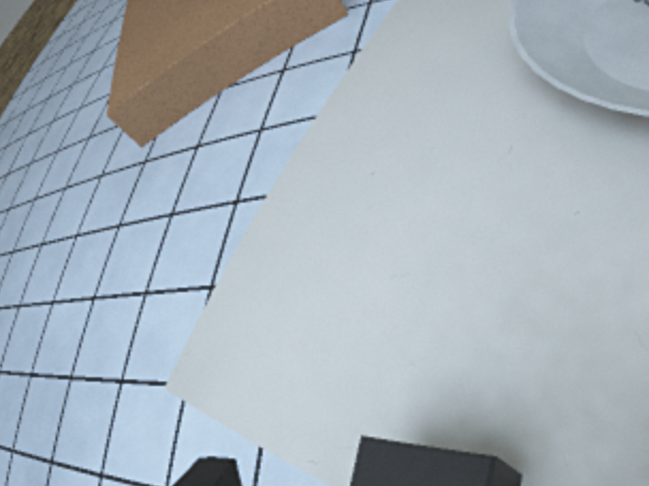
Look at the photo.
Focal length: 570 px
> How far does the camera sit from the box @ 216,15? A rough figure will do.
36 cm
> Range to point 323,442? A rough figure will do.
21 cm
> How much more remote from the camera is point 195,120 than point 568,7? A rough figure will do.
12 cm
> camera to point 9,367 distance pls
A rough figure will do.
36 cm
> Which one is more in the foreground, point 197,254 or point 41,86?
point 197,254
